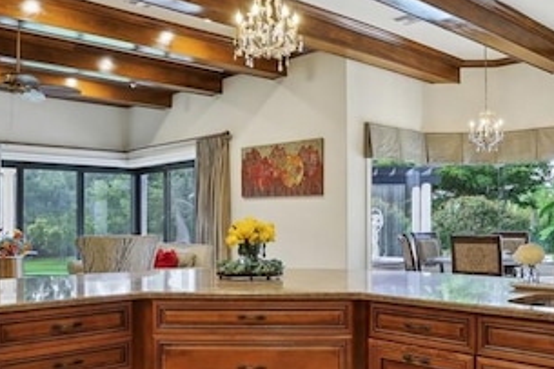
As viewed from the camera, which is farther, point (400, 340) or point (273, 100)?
point (273, 100)

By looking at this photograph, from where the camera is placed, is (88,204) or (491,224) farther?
(88,204)

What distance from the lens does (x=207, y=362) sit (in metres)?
2.74

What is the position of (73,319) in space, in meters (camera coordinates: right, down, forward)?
(-0.88, 0.59, 2.63)

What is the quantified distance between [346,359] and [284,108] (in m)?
5.56

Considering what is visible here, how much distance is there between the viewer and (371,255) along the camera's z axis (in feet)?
24.3

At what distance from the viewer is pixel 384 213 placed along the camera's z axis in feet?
26.2

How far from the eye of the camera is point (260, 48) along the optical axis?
143 inches

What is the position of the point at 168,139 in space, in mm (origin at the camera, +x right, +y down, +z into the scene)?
(-1740, -703, 9991)

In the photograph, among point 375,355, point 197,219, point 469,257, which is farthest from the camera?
point 197,219

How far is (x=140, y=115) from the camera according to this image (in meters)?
10.7

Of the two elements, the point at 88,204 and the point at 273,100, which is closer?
the point at 273,100

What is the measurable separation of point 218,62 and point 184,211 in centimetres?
347

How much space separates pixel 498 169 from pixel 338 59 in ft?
9.07

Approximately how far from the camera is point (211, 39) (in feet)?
23.5

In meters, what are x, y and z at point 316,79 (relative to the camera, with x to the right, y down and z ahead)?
(0.51, -1.27, 7.54)

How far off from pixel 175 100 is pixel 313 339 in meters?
7.69

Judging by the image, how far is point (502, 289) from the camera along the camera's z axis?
2.61 metres

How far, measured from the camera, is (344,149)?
714 cm

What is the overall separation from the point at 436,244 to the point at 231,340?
4561mm

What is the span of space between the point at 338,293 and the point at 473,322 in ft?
2.09

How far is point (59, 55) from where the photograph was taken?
25.2 ft

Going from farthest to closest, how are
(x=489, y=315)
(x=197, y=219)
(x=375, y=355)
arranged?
(x=197, y=219) → (x=375, y=355) → (x=489, y=315)
